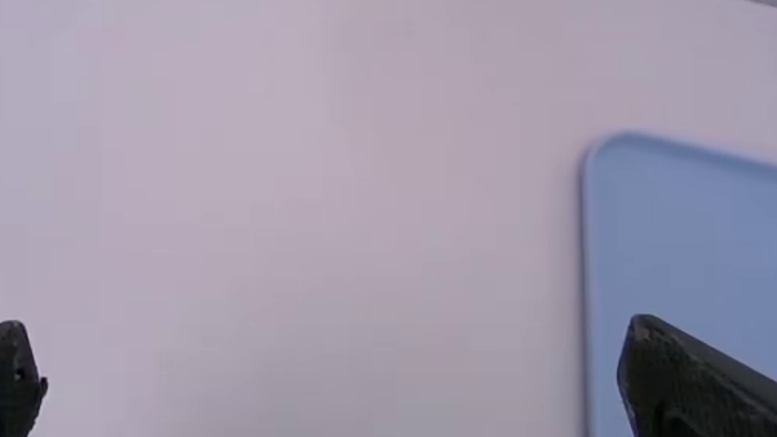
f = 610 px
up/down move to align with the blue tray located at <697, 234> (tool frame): down: 126 mm
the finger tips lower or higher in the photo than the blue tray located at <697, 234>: lower
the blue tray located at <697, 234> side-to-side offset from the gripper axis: right: 208 mm
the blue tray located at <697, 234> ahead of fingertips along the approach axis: 209 mm
